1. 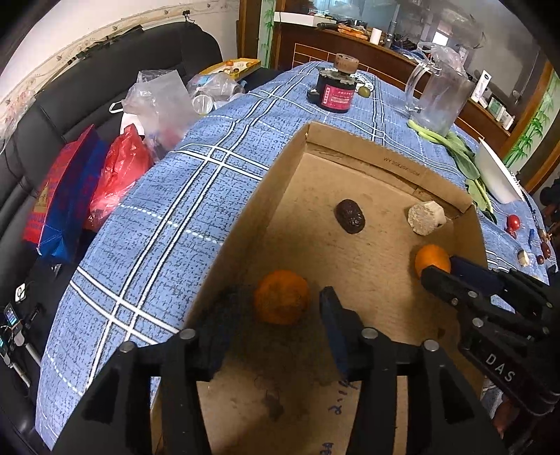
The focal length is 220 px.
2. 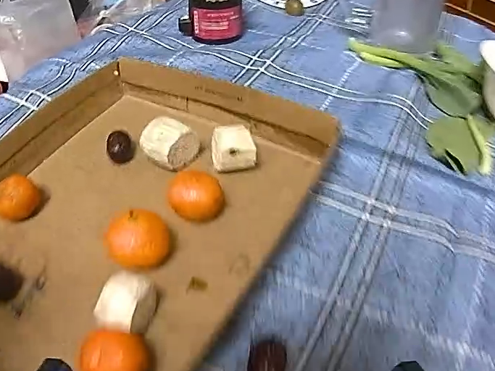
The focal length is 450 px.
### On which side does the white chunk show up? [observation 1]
Right

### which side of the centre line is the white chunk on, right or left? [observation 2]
Left

